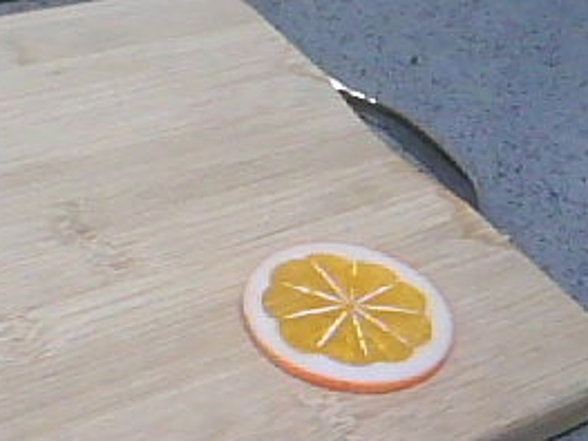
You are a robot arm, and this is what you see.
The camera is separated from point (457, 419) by 28 cm.
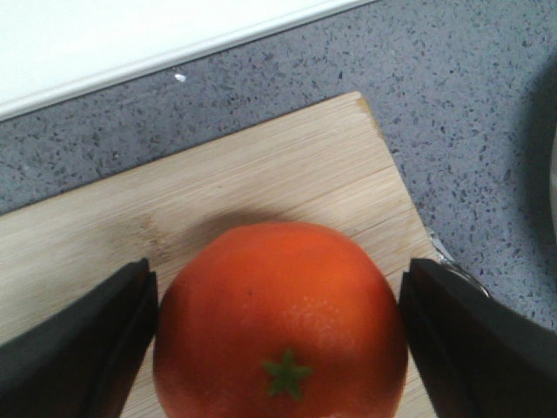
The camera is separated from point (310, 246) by 10 cm.
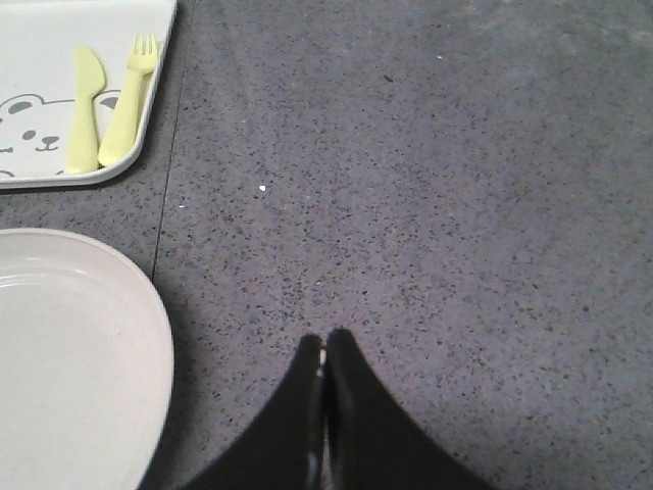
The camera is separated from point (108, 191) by 34 cm.
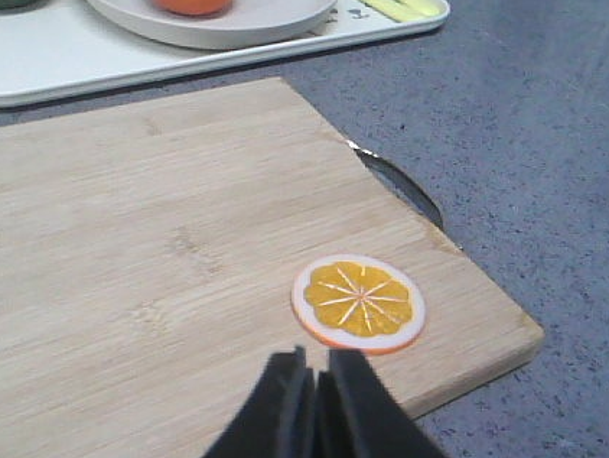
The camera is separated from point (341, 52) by 52 cm.
